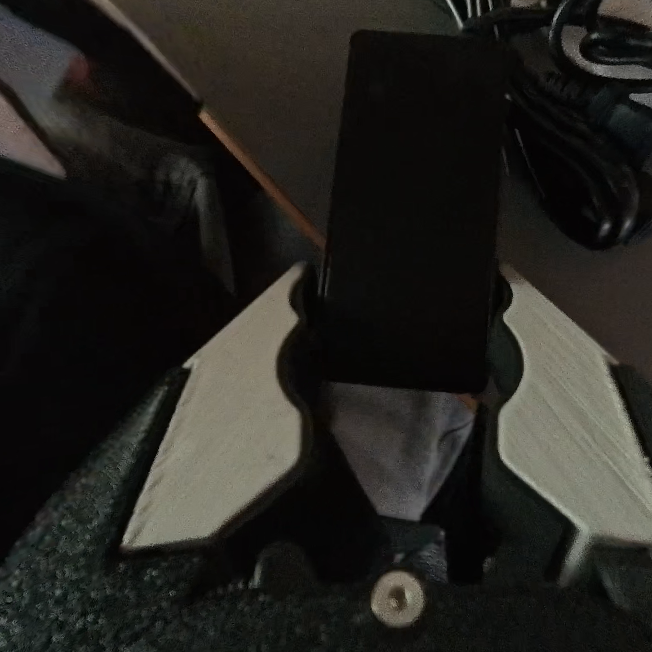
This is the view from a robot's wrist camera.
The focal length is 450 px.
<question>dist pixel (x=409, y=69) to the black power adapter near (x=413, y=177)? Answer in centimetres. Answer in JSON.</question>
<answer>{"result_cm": 3.2}</answer>
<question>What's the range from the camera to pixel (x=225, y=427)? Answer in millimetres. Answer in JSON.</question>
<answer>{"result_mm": 83}</answer>
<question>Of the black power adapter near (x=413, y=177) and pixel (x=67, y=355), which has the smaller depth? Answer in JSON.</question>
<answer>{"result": "black power adapter near (x=413, y=177)"}</answer>
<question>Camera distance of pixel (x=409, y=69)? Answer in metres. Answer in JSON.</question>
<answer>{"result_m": 0.122}</answer>
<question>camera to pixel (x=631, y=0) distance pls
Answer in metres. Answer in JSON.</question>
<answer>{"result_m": 0.155}</answer>
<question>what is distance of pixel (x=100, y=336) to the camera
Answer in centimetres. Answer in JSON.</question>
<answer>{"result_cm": 21.5}</answer>
